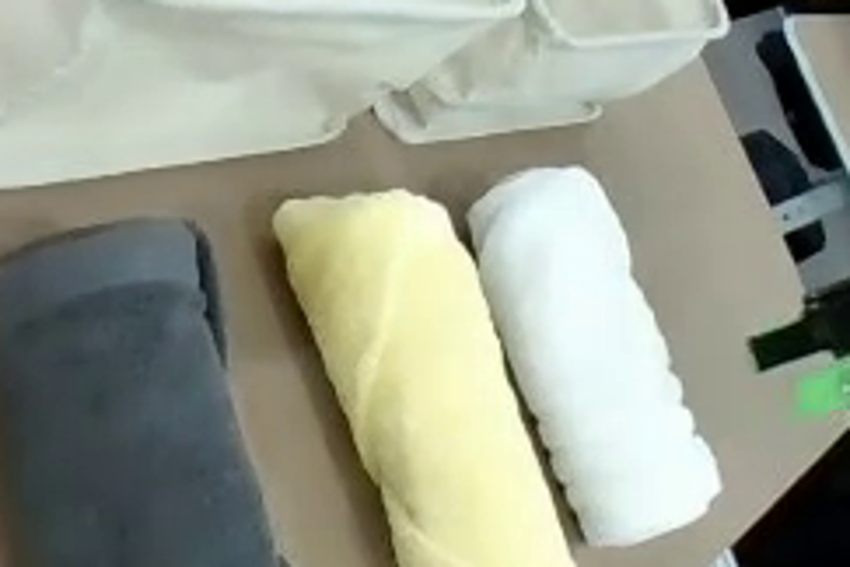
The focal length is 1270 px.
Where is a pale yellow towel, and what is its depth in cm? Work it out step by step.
Pixel: (390, 295)
Edges: (357, 448), (511, 391)
Span in pixels = √((511 - 357)² + (448 - 391)²) = 164 px
Physical span ≈ 7.3 cm
Depth = focal length × physical span / span in pixels = 1270 × 7.3 / 164 = 56.5 cm
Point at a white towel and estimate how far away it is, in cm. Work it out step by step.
Pixel: (575, 323)
Edges: (517, 175), (660, 532)
Span in pixels = √((660 - 517)² + (532 - 175)²) = 385 px
Physical span ≈ 20.6 cm
Depth = focal length × physical span / span in pixels = 1270 × 20.6 / 385 = 68.0 cm
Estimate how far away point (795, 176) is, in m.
2.309
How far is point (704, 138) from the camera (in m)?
1.086
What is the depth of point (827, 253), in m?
2.208
